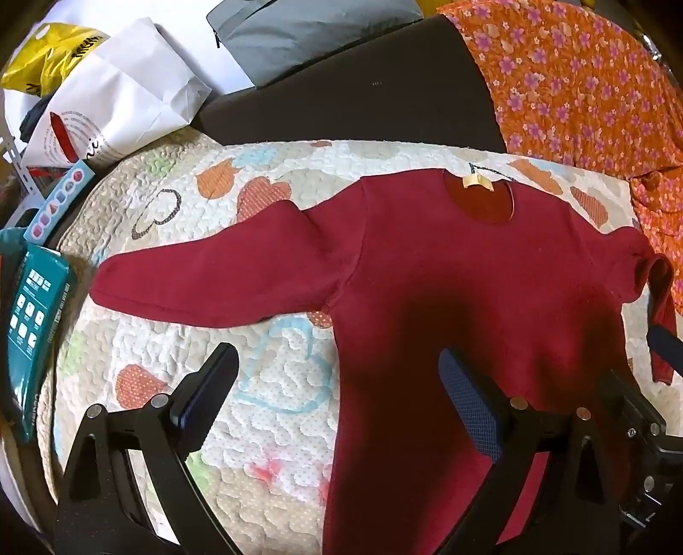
Is the gap between the camera and the surface at (204, 471) smaller than 4.7 in?
Answer: no
Where in the image do you see a quilted patterned blanket, and how far from the camera (in inches)? It may not be in the frame, in which case answer "absent".
Answer: (265, 392), 9 in
The surface at (191, 104) from the surface at (138, 349), distance (inches)?
Answer: 20
